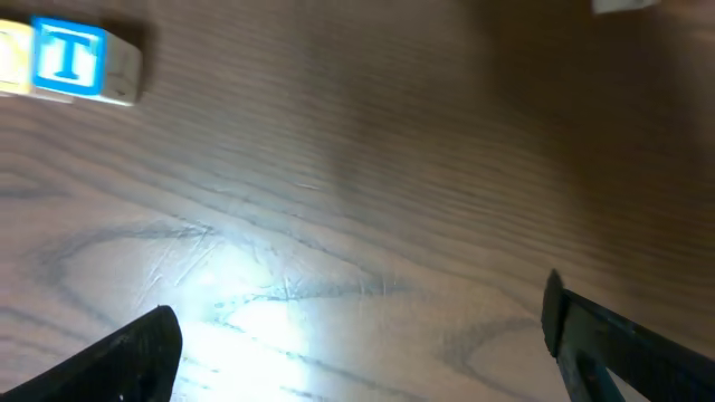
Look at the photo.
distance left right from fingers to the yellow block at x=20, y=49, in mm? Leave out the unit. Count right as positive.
-146
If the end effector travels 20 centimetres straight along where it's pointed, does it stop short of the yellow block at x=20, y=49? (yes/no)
No.
